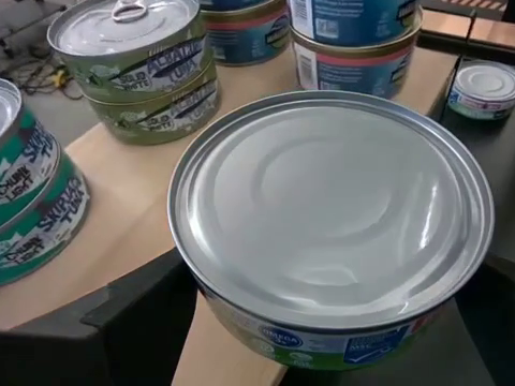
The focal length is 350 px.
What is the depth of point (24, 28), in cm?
239.4
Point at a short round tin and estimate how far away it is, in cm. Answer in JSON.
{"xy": [488, 87], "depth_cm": 41.6}
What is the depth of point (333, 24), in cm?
19.1
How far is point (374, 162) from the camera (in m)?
0.097
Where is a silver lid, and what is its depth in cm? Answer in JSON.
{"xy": [330, 216], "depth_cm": 8.8}
